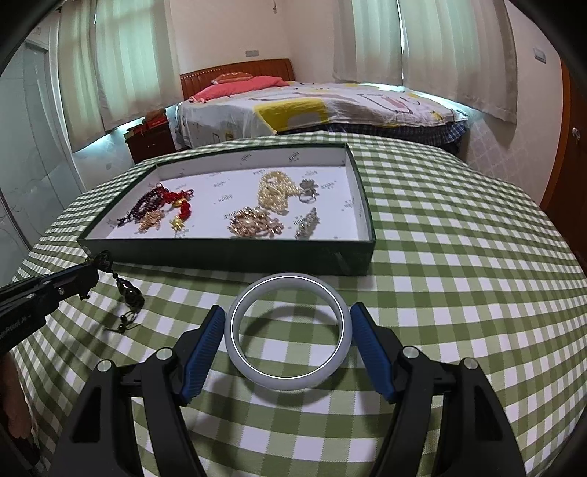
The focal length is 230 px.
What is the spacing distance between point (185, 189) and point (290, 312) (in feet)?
0.844

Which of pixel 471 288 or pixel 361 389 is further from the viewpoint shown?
pixel 471 288

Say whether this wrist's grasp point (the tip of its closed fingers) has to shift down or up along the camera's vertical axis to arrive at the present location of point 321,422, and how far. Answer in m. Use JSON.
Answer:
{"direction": "down", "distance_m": 0.054}

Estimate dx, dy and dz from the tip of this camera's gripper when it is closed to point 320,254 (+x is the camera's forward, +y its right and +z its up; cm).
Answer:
(2.2, 2.2, 3.5)

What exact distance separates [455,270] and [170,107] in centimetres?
261.9

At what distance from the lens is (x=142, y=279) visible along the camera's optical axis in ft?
0.600

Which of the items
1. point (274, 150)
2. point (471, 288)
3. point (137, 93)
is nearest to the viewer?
point (471, 288)

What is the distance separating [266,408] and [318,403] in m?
0.029

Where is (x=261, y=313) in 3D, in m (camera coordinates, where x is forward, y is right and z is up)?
(0.149, -0.017, -0.042)

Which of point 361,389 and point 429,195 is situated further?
point 429,195

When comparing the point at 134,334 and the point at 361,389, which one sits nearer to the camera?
the point at 361,389

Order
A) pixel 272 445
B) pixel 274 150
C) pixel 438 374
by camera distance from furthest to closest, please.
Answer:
1. pixel 274 150
2. pixel 272 445
3. pixel 438 374

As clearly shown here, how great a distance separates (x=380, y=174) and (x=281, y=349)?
266 mm

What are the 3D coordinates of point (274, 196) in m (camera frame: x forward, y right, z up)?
(0.251, -0.014, 0.063)

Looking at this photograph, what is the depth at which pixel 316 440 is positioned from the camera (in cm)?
8.6

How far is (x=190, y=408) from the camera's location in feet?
0.334

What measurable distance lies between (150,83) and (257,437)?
8.815 ft

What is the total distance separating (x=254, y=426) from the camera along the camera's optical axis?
9.5cm

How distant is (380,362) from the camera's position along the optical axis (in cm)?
7.0

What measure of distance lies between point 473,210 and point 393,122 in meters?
0.693

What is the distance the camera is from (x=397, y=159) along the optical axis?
319mm

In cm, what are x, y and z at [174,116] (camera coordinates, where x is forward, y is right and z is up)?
(185.3, -118.9, 143.5)

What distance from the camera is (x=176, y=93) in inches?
66.61

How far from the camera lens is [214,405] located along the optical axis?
0.342 feet

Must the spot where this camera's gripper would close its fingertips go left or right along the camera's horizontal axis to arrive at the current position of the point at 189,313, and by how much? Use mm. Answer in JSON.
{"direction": "left", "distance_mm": 73}

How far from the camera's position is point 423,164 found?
31.0 centimetres

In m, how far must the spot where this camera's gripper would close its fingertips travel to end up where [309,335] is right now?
0.021
